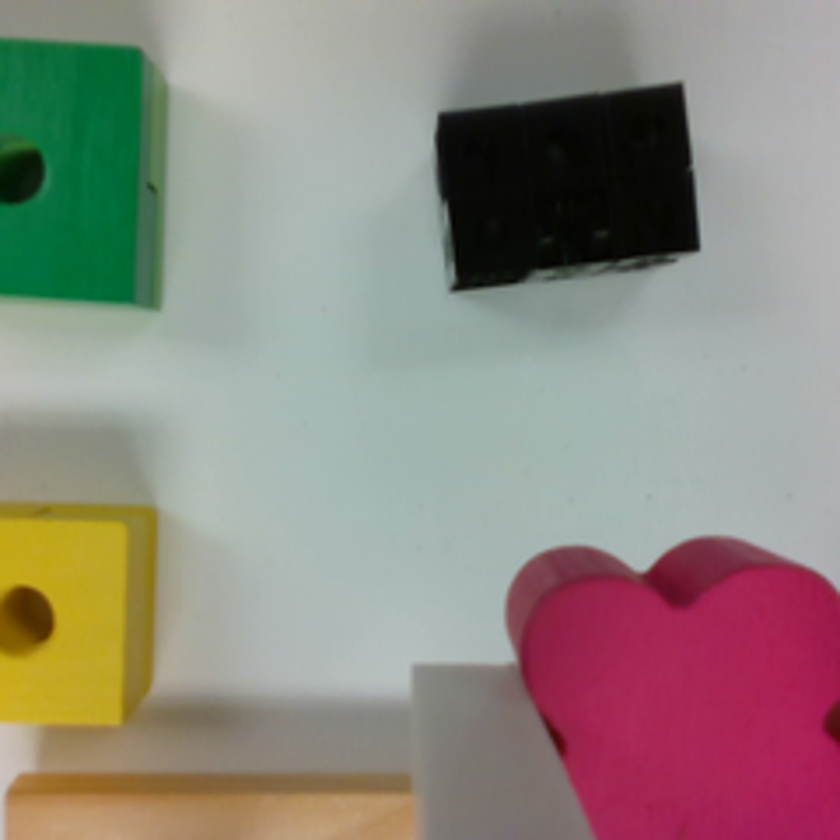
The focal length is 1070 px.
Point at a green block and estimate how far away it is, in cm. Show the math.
Pixel: (26, 148)
Endpoints: (15, 294), (32, 43)
Span in pixels = √((32 - 15)² + (294 - 43)²) = 252 px
Real span ≈ 5.9 cm
Depth = focal length × real span / span in pixels = 1070 × 5.9 / 252 = 25.1 cm
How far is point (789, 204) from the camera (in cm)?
28.8
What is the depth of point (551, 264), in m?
0.253
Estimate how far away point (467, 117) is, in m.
0.248
